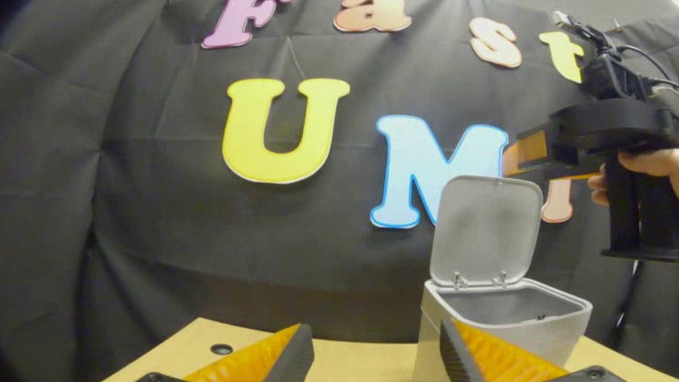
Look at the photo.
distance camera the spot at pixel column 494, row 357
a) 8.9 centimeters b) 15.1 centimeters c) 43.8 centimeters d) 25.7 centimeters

a) 8.9 centimeters

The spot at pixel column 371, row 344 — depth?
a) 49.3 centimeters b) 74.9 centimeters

b) 74.9 centimeters

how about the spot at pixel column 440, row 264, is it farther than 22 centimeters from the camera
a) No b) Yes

b) Yes

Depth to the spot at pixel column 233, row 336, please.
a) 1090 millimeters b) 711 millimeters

b) 711 millimeters

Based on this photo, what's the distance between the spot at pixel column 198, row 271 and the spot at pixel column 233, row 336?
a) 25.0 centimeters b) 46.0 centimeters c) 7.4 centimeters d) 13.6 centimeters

a) 25.0 centimeters

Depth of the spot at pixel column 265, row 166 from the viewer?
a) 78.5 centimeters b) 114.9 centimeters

a) 78.5 centimeters

